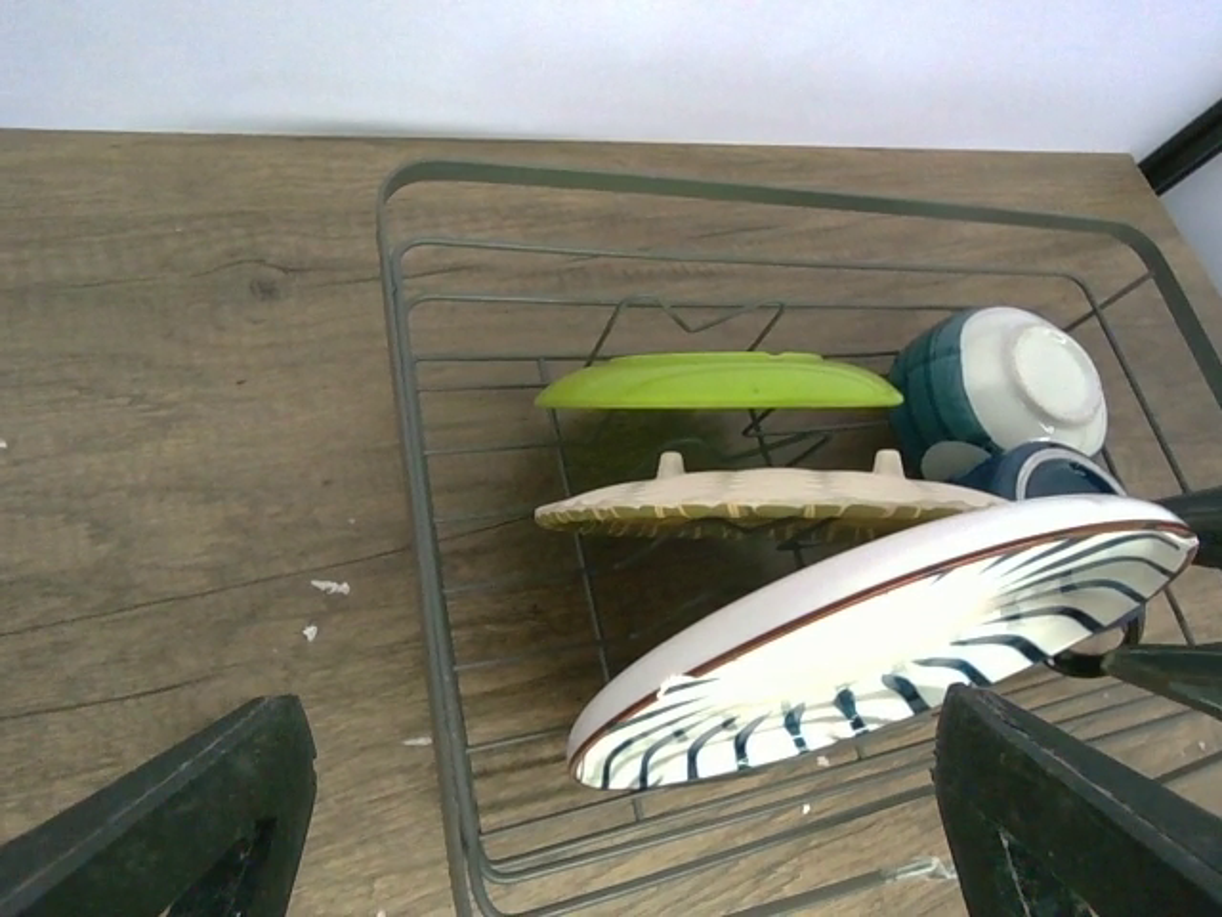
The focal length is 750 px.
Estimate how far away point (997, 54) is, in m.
0.488
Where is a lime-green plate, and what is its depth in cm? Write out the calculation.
Pixel: (652, 381)
Endpoints: (558, 381), (886, 381)
Span in the image = 886 - 558 = 328 px
Physical span ≈ 12.2 cm
Depth = focal length × physical span / span in the image = 750 × 12.2 / 328 = 27.9 cm
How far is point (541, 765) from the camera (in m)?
0.303
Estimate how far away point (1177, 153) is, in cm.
67.3
